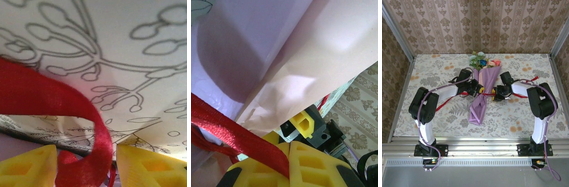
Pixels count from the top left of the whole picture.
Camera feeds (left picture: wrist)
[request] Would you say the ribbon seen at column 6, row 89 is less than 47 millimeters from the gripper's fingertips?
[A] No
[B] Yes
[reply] A
